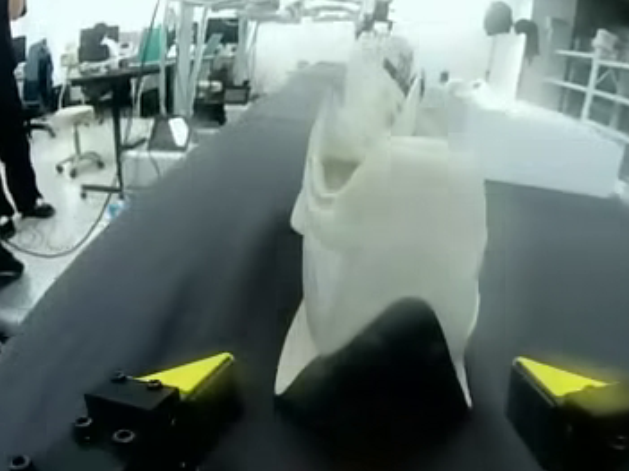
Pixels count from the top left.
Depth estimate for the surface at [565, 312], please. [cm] 22.3
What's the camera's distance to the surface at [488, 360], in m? 0.187
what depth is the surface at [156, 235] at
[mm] 287
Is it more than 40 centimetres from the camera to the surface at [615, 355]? No.
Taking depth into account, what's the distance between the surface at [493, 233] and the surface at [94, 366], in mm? 336
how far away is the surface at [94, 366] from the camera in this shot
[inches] 6.6
